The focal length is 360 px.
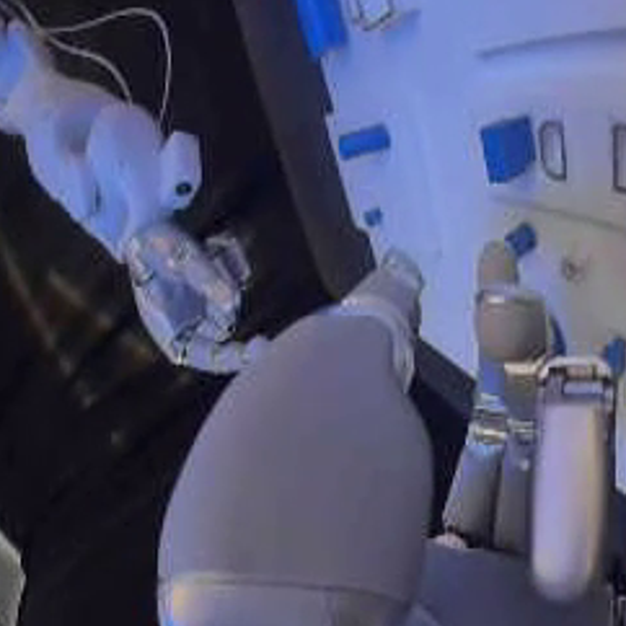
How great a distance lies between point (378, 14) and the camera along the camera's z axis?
0.188m

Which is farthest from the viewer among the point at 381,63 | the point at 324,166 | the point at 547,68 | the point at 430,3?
the point at 324,166

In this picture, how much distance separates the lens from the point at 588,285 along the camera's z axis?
0.484ft

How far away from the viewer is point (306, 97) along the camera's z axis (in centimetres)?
42.4

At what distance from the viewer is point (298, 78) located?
42.1 centimetres

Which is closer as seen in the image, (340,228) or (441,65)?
(441,65)

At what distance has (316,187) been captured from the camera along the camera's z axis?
54.6 cm

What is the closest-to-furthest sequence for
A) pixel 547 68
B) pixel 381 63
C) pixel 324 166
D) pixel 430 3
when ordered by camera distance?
pixel 547 68 → pixel 430 3 → pixel 381 63 → pixel 324 166

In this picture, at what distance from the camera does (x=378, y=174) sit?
310mm

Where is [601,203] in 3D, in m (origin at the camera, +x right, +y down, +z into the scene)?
(0.120, -0.042, 0.112)

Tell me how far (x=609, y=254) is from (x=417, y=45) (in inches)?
6.11

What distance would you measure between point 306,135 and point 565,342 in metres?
0.414

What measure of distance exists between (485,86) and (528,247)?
80 mm

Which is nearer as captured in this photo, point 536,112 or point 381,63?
point 536,112

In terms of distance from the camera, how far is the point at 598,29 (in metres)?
0.084

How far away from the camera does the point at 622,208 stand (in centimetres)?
10.3

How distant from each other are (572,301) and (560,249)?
0.028 metres

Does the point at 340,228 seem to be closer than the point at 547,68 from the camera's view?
No

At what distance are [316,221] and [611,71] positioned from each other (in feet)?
1.835

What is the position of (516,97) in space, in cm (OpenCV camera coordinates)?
(9.2, -8.8, 13.8)

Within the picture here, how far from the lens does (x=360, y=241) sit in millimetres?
465

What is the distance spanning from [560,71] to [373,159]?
204 mm

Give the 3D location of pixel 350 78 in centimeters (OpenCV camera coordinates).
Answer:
(2.5, -16.9, 29.3)
